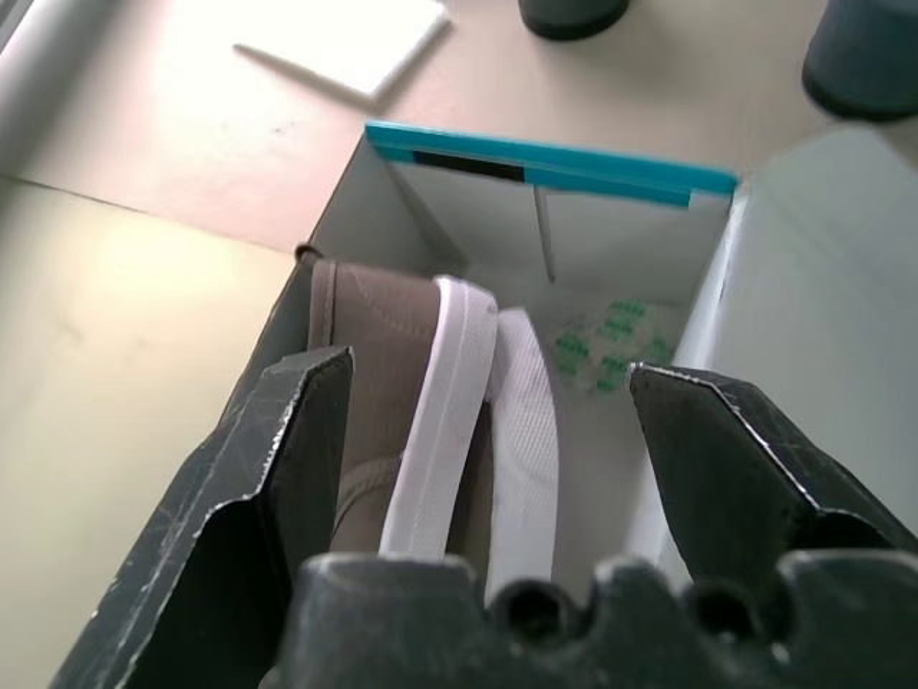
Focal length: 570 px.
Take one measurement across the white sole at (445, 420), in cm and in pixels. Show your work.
Actual size: about 1.9 cm
Edges: (415, 414), (474, 427)
Size in the image = sqrt((474 - 415)^2 + (427 - 414)^2) = 60 px
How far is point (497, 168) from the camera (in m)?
0.20
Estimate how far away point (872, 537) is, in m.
0.06
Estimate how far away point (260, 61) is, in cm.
38.6
